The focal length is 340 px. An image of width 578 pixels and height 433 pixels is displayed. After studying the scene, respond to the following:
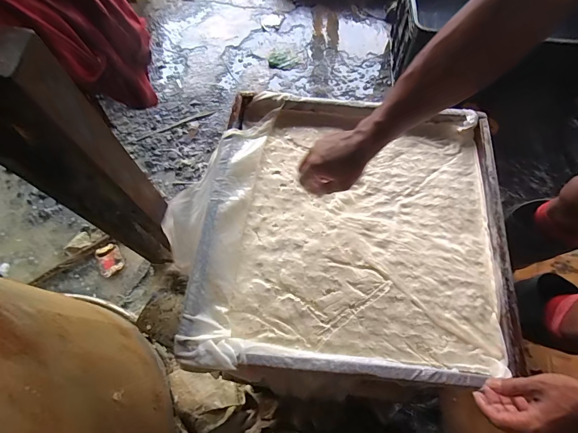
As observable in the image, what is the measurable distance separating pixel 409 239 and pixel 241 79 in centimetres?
104.7

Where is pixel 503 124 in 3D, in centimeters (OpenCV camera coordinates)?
(82.0, -35.0, 124.8)

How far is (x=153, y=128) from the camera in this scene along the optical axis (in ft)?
4.199

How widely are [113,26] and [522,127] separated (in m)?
1.355

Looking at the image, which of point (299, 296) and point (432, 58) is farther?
point (299, 296)

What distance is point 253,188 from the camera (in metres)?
0.643

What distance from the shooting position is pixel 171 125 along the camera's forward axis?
1.287 m

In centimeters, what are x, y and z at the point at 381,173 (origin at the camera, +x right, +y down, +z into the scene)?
(18.2, -8.4, 65.2)

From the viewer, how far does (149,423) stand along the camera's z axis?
70.9 cm

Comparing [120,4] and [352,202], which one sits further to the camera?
[352,202]

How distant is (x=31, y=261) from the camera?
1.097 metres

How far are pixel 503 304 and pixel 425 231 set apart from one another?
0.551ft

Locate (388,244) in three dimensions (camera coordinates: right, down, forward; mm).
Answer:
(177, 50, 594)

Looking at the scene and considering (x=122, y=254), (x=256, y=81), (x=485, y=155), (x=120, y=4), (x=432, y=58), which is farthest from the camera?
(x=256, y=81)

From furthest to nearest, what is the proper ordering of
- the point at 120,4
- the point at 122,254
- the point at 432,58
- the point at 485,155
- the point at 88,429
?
1. the point at 122,254
2. the point at 485,155
3. the point at 88,429
4. the point at 120,4
5. the point at 432,58

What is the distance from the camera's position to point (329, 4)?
1.565 metres

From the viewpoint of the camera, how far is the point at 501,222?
57.3 centimetres

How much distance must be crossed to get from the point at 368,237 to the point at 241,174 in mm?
261

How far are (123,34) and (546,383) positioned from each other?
66.9 cm

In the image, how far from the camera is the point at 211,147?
124.2 centimetres

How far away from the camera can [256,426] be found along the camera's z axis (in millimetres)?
848

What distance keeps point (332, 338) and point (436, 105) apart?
1.220 ft

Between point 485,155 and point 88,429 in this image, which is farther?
point 485,155
